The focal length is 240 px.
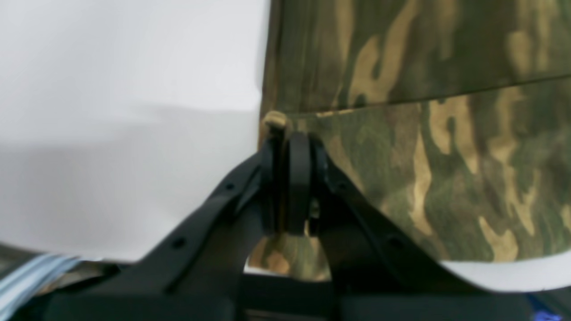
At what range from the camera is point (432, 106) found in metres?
0.14

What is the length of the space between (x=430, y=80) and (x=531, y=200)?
9.8 cm

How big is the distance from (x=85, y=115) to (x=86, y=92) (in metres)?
0.01

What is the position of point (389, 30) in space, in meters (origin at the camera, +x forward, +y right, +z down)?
(0.130, 0.053, -0.072)

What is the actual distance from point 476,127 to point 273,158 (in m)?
0.12

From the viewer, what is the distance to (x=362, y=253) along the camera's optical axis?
6.7cm

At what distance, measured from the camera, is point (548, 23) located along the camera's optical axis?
0.13 metres

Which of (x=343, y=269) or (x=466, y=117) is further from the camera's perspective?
(x=466, y=117)

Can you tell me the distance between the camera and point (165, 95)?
5.38 inches

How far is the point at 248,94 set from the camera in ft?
0.45

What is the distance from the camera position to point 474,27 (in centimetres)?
13.0

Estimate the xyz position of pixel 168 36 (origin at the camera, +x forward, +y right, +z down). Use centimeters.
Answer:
(13.0, -6.6, -6.9)

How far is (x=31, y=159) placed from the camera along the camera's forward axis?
14.5cm

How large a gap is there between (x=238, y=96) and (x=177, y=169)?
5.7cm

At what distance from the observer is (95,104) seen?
0.451ft

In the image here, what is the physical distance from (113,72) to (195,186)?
0.08m

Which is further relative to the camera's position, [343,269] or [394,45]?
[394,45]

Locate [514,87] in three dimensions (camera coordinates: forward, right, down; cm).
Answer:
(13.6, 12.8, -4.3)

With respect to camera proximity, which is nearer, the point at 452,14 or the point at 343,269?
the point at 343,269

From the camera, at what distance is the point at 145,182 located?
147 mm

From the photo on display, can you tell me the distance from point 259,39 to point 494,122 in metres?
0.14
